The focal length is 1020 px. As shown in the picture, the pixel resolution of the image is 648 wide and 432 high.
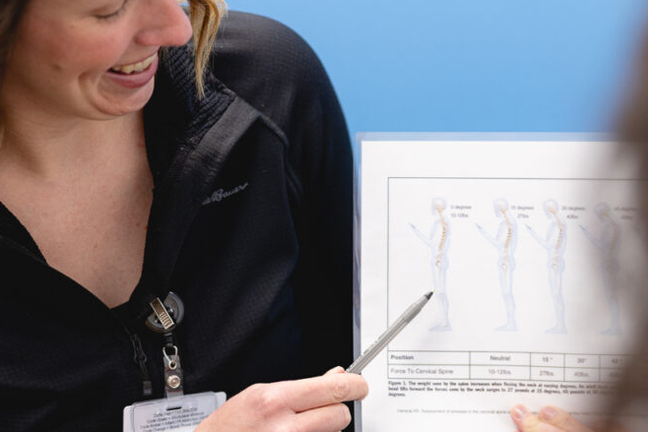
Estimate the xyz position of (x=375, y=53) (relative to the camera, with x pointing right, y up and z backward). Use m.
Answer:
(0.08, 0.24, -1.51)

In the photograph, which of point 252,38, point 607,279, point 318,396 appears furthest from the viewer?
point 252,38

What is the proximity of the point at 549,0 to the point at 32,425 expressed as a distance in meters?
0.94

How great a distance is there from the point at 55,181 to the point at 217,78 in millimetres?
186

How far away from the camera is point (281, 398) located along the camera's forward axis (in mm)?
858

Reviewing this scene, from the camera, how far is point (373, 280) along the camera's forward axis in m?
0.98

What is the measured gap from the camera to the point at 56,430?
3.07 ft

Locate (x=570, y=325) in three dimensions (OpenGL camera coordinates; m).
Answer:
(0.24, -0.11, -0.97)

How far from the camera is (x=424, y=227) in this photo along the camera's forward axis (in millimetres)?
986

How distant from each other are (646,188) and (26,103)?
2.20ft

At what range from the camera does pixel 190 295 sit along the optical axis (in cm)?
99

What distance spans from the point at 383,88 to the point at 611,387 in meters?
1.07

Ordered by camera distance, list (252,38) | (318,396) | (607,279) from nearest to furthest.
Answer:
(607,279) < (318,396) < (252,38)

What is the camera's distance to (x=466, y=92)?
4.90 feet

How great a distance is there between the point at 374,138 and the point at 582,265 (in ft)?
0.77

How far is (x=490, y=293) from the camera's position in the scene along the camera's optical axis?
986 mm

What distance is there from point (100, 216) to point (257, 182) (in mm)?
153

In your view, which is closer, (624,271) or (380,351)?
(624,271)

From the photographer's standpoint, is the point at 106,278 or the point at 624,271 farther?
the point at 106,278

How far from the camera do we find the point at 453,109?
150 cm

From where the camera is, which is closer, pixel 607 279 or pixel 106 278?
pixel 607 279

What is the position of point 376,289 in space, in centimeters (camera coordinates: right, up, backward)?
(5, -7, -98)

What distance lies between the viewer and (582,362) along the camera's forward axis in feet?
3.15
